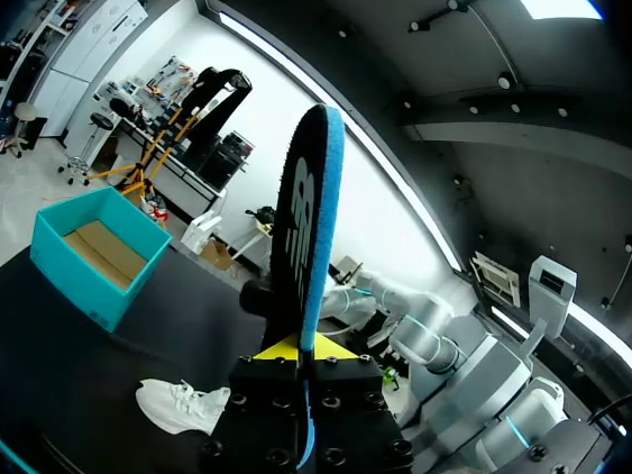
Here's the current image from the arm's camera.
| sensor-to-point 434,207 distance (centimeters) | 347 |
| point 259,376 camera depth (centimeters) | 7 |
| range to point 150,279 (centimeters) | 62 |
| point 501,263 observed depth (centimeters) | 286 |
| straight-line distance point 434,207 to point 240,274 (centimeters) | 312 |
